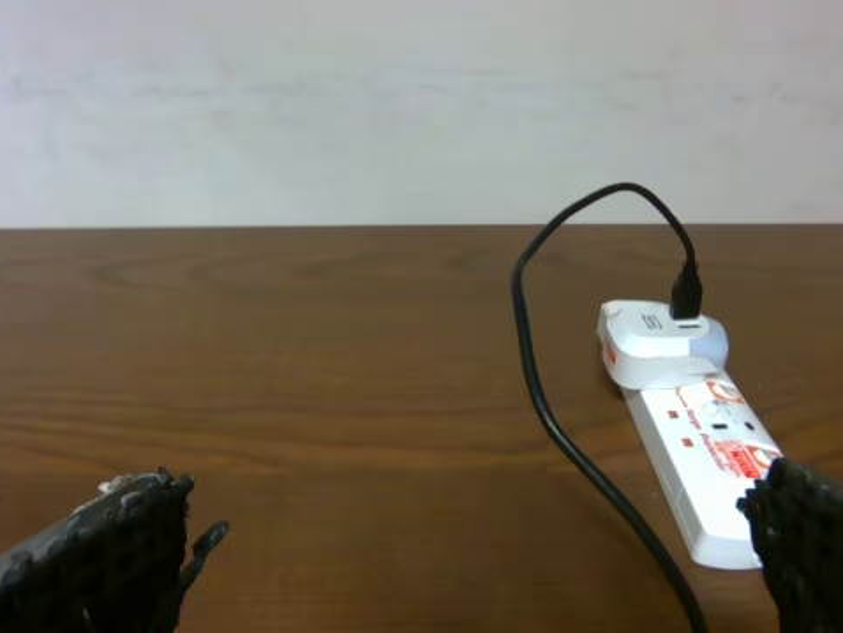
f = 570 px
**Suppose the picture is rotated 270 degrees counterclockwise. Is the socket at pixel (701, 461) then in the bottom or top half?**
Bottom.

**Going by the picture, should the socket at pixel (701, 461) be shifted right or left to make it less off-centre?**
Left.

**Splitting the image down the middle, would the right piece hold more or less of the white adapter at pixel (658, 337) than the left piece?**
More.

